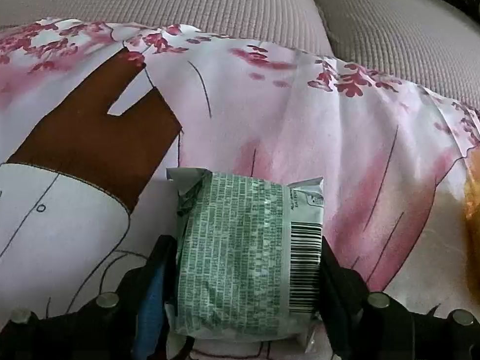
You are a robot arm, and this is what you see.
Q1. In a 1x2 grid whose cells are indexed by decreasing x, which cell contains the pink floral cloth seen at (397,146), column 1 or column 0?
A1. column 0

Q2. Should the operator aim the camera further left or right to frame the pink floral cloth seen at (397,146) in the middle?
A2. right

